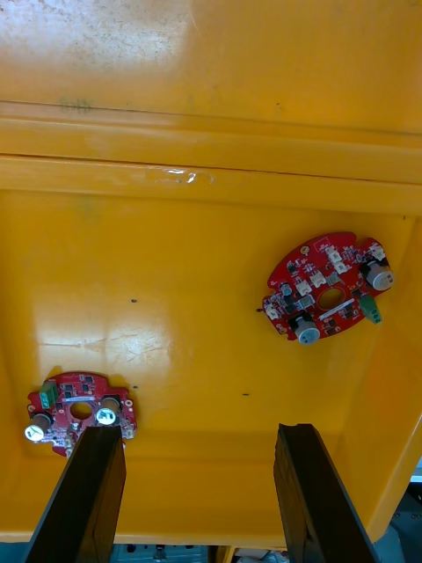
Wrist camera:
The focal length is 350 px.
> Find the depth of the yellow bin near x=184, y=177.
15.6 cm
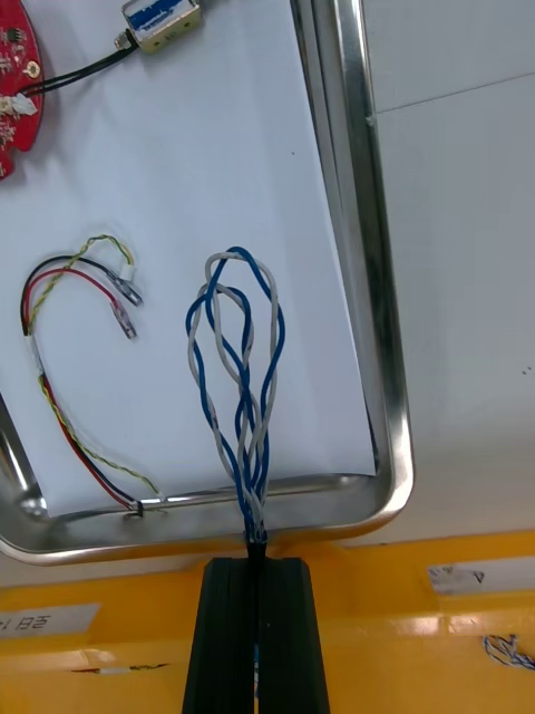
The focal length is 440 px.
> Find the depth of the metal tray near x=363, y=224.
18.8 cm
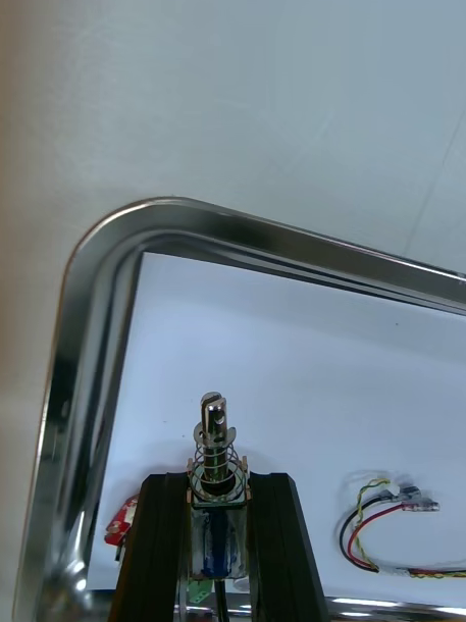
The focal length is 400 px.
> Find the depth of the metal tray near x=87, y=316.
14.5 cm
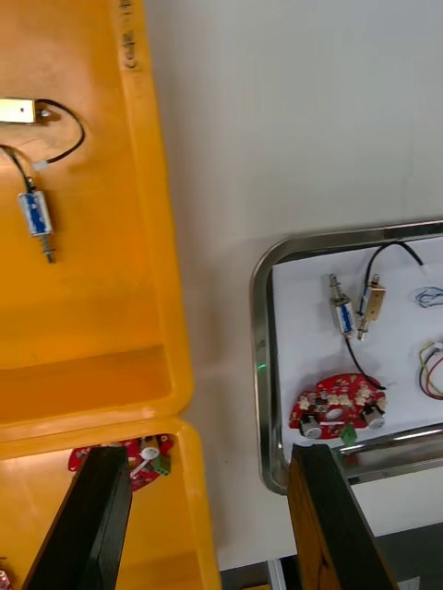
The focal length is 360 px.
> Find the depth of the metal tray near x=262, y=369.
29.3 cm
